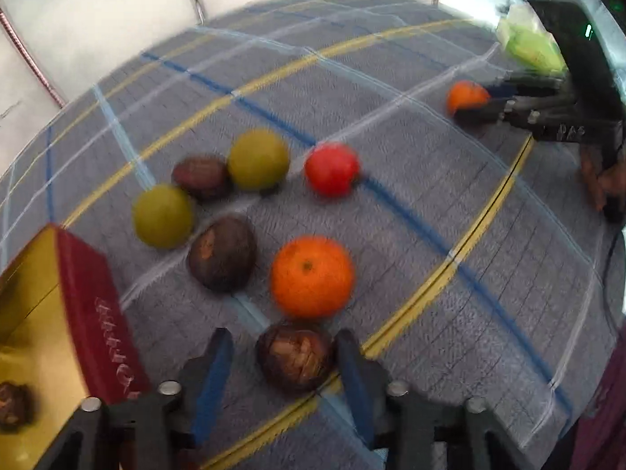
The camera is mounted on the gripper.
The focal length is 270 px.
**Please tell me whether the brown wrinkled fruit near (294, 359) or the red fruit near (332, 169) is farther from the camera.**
red fruit

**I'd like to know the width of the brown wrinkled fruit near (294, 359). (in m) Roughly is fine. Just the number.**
0.03

